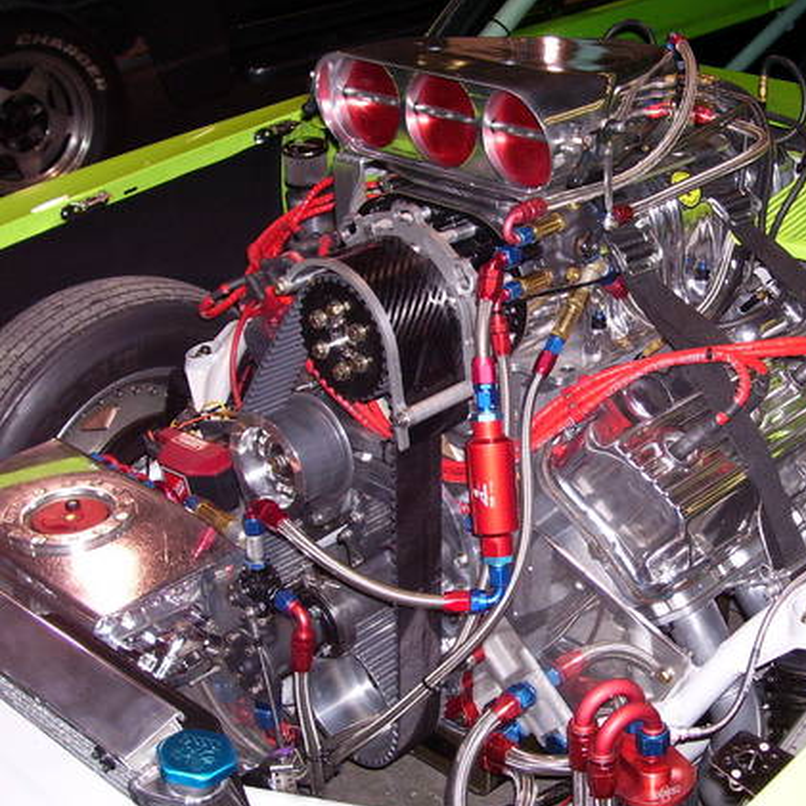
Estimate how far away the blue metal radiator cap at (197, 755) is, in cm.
110.0
